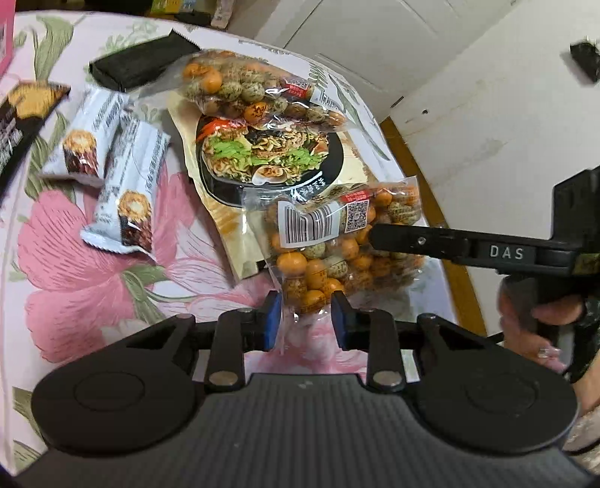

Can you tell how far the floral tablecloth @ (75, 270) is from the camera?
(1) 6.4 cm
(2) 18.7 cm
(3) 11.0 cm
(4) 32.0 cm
3
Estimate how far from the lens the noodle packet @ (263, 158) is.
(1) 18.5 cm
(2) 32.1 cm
1
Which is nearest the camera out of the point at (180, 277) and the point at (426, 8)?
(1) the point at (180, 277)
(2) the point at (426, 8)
1
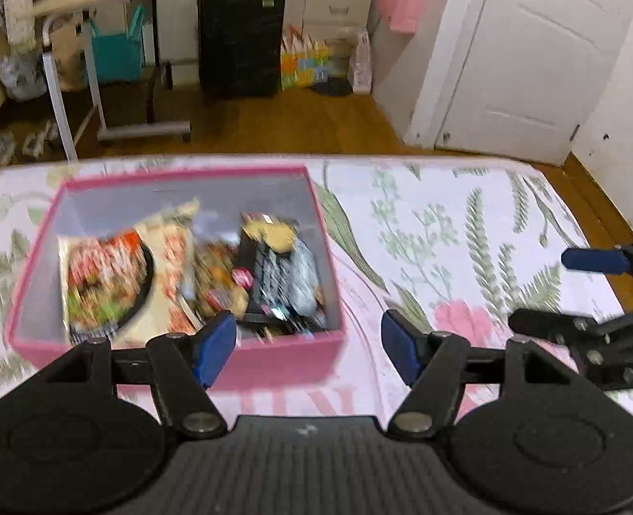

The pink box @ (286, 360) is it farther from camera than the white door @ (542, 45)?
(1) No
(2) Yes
1
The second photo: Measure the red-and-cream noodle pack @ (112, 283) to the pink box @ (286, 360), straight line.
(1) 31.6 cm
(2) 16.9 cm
2
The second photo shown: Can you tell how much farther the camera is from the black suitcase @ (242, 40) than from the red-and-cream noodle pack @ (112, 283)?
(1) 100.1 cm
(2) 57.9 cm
1
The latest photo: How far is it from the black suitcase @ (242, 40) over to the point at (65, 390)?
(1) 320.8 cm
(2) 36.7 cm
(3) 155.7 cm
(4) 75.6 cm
3
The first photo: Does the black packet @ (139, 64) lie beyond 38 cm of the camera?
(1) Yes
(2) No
2
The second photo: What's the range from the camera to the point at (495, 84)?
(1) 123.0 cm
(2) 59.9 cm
1
